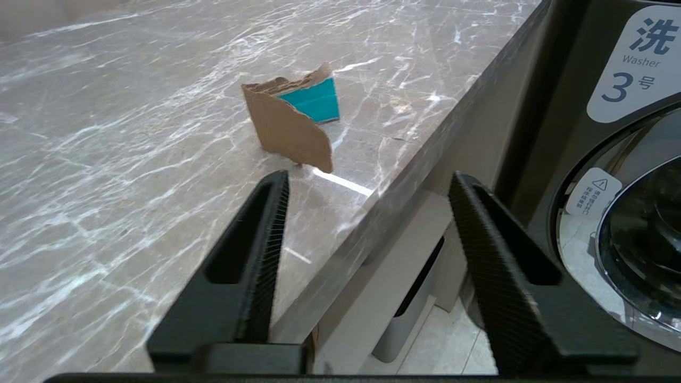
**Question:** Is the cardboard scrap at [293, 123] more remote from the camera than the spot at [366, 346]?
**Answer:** No

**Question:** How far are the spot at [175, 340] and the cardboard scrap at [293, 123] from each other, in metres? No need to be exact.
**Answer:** 0.13 metres

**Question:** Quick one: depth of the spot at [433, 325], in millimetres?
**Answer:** 1027 millimetres

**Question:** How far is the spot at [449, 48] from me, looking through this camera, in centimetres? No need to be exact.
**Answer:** 32 centimetres

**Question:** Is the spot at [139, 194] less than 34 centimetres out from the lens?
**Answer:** Yes

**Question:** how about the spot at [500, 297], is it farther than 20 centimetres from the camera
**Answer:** No

